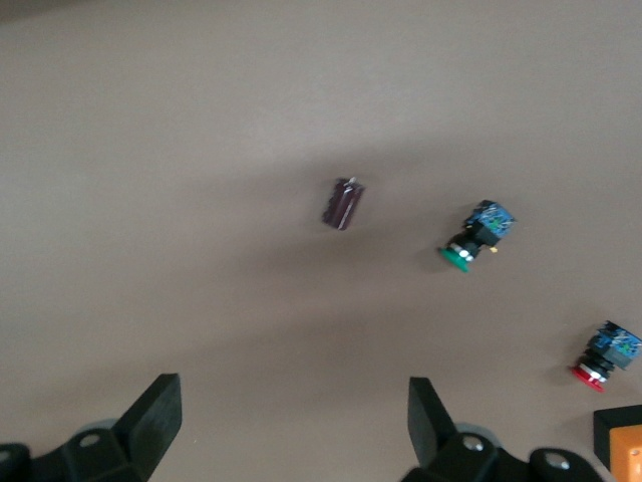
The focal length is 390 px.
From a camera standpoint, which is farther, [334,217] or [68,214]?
[68,214]

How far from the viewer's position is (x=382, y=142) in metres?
0.42

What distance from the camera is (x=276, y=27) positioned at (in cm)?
39.2

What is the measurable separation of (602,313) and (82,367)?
25.76 inches

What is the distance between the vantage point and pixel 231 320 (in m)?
0.48

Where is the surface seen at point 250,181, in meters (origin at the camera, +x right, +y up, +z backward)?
(-0.082, 0.068, -0.433)

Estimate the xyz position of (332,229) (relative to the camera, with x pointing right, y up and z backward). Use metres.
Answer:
(0.010, 0.015, -0.444)

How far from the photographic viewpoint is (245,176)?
1.416 ft

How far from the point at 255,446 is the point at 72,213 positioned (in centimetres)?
37.8

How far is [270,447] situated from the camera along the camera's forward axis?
52.5cm

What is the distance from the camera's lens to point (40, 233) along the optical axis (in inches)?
17.94

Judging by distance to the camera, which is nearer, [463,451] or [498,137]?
[463,451]

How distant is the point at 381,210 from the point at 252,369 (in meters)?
0.26

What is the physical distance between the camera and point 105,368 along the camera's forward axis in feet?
1.64

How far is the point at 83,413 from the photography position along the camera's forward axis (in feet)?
1.70

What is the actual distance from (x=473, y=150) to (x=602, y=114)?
0.14 meters

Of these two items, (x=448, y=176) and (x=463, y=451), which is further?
(x=448, y=176)
